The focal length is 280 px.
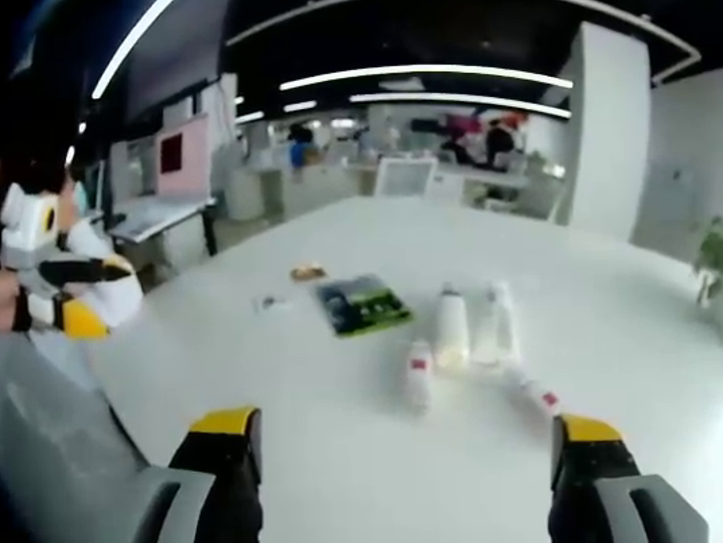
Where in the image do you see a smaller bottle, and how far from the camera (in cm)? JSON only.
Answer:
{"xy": [416, 376], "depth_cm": 27.3}

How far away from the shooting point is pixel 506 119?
12.547 ft

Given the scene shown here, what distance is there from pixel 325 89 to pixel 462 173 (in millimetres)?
3628

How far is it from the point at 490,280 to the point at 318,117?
5.347m

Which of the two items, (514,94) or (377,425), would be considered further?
(514,94)

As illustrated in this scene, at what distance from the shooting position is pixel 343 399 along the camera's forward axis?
0.283m

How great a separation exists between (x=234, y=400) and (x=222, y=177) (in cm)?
394.6

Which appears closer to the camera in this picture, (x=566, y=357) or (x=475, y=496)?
(x=475, y=496)

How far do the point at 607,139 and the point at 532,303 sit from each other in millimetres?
2623

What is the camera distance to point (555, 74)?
3.093 metres

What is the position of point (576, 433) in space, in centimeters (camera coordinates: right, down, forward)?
(7.4, 5.7, 6.6)

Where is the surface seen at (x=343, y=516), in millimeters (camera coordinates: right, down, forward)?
(-21, 192, 164)

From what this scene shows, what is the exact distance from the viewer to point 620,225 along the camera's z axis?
1.894 m

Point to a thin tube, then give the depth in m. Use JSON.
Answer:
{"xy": [540, 396], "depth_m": 0.224}

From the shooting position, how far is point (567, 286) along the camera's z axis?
1.572 feet

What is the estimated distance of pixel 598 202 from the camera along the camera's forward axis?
194.7cm

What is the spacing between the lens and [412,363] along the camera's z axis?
29.0cm

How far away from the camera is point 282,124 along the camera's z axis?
4777 millimetres

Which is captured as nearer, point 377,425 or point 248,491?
point 248,491
